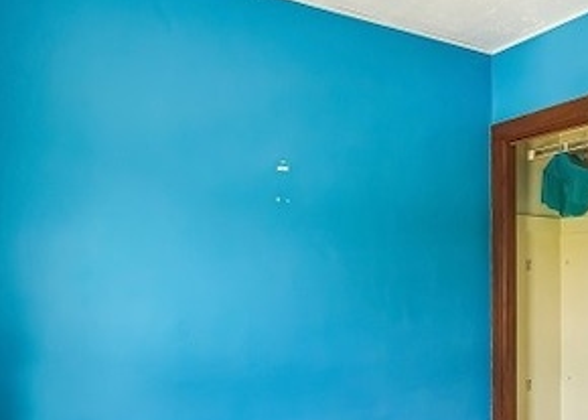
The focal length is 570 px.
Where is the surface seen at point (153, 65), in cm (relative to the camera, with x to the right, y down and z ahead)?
(-49, -51, 236)

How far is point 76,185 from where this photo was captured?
7.23 feet

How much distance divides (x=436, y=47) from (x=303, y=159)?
982 mm

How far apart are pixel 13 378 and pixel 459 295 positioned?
1927 mm

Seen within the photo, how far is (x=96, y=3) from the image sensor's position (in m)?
2.32

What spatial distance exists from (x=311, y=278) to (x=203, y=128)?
0.74 meters

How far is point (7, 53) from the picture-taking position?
7.17 feet

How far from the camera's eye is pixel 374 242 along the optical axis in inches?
105

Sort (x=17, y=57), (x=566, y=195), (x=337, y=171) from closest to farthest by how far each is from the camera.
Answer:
(x=17, y=57) → (x=337, y=171) → (x=566, y=195)

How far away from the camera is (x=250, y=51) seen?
253cm

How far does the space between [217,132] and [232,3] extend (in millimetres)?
535

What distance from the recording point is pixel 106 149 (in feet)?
7.42

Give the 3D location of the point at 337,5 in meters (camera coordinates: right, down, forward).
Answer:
(0.22, -0.88, 2.68)

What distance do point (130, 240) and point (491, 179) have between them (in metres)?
1.80

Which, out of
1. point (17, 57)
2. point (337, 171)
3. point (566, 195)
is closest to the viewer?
point (17, 57)

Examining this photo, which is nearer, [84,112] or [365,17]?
[84,112]

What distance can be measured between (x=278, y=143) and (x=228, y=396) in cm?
107

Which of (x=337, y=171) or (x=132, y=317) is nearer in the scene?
(x=132, y=317)

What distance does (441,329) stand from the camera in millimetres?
2762

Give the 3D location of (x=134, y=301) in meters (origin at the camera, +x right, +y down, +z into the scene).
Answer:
(-0.56, 0.35, 2.22)

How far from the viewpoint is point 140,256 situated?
225cm

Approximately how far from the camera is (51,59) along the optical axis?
2238 millimetres
